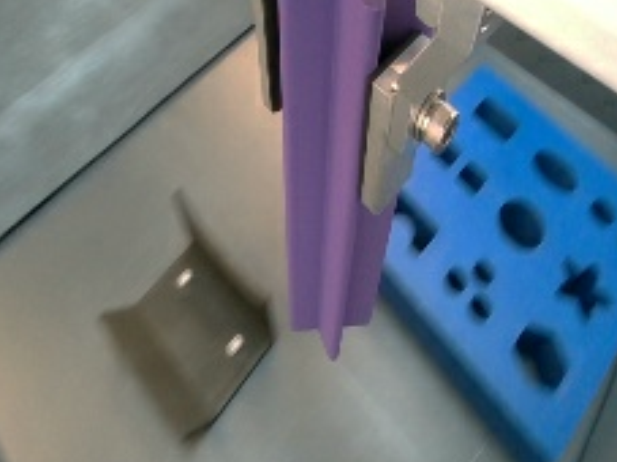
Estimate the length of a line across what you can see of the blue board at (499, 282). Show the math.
Physical size ~ 22.9 cm
Opposite edges: (437, 354), (601, 164)
Size in pixels = sqrt((601 - 437)**2 + (354 - 164)**2) = 251 px
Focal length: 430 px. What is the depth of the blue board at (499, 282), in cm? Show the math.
Distance = focal length * physical size / size in pixels = 430 * 22.9 / 251 = 39.2 cm
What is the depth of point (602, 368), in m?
0.344
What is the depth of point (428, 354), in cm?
39.7
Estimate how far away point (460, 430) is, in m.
0.372
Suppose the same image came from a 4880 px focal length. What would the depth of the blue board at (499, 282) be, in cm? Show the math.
Distance = focal length * physical size / size in pixels = 4880 * 22.9 / 251 = 445.2 cm
